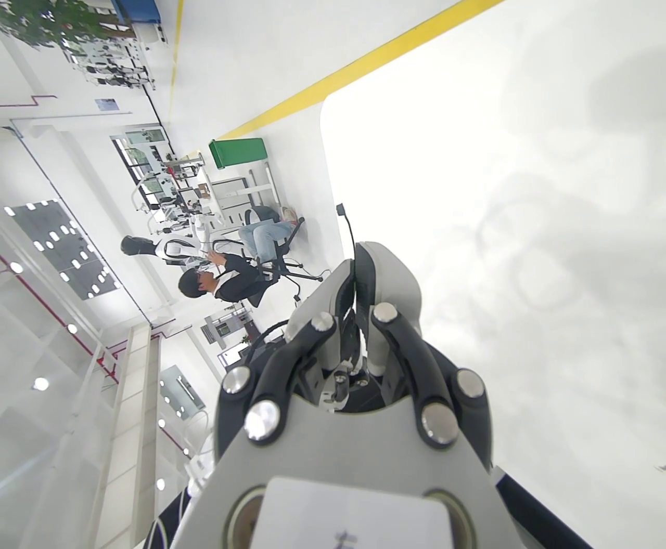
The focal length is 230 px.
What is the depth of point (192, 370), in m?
5.795
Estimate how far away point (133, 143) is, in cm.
508.0
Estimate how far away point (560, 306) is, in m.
0.220
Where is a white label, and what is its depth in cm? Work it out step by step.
Position in the image: (302, 513)
Opposite edges: (260, 513), (447, 513)
Apparent span = 447 - 260 = 187 px
True span ~ 3.5 cm
Distance from the camera = focal length * true span / apparent span = 230 * 3.5 / 187 = 4.3 cm
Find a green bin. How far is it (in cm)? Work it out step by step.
Position in the image: (230, 151)
Opposite edges: (212, 155), (263, 144)
Apparent span = sqrt((263 - 212)**2 + (155 - 144)**2) = 52 px
True span ~ 47.6 cm
Distance from the camera = focal length * true span / apparent span = 230 * 47.6 / 52 = 210.5 cm
